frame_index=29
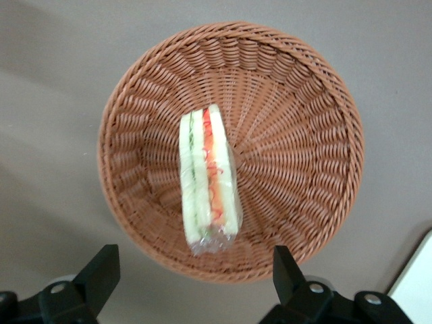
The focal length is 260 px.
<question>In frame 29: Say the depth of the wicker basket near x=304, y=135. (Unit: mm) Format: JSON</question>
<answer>{"result_mm": 317}</answer>
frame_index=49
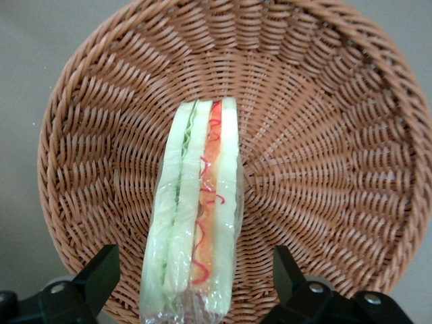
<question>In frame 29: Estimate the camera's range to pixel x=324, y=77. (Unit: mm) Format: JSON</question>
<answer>{"result_mm": 259}</answer>
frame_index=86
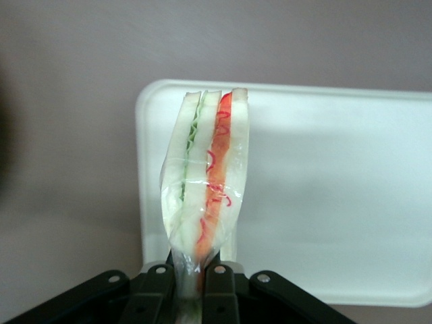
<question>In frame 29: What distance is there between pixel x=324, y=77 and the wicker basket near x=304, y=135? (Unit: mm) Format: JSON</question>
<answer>{"result_mm": 77}</answer>
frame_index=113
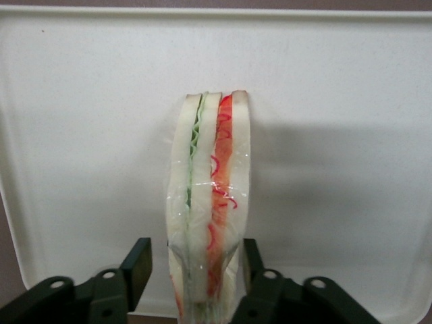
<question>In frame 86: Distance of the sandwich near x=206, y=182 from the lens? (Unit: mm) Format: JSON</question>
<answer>{"result_mm": 148}</answer>
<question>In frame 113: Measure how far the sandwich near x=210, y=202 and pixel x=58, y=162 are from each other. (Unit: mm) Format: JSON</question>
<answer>{"result_mm": 155}</answer>
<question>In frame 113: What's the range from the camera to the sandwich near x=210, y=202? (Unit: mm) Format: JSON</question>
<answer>{"result_mm": 145}</answer>
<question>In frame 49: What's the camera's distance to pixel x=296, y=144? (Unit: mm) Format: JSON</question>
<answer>{"result_mm": 222}</answer>
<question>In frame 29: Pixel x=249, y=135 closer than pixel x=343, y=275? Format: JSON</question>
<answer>{"result": true}</answer>
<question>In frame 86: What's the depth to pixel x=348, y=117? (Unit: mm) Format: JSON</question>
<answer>{"result_mm": 278}</answer>
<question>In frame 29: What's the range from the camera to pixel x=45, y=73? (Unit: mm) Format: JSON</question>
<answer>{"result_mm": 328}</answer>
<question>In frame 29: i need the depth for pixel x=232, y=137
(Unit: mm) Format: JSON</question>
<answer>{"result_mm": 317}</answer>
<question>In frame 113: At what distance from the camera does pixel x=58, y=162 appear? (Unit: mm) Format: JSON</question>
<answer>{"result_mm": 223}</answer>
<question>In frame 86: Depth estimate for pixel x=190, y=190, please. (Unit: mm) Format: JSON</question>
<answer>{"result_mm": 148}</answer>
